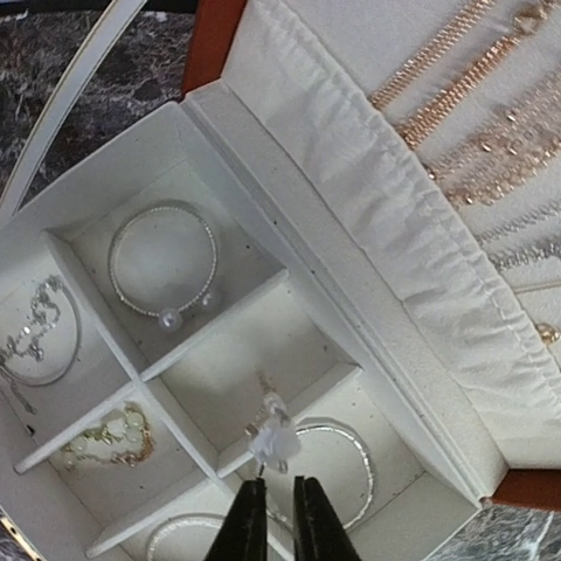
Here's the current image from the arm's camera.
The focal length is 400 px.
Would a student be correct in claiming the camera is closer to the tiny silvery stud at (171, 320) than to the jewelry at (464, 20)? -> no
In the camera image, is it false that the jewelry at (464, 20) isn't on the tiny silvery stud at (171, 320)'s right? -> yes
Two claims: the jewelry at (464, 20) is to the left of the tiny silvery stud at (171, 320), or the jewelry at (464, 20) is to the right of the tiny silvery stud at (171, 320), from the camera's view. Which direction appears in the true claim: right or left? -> right
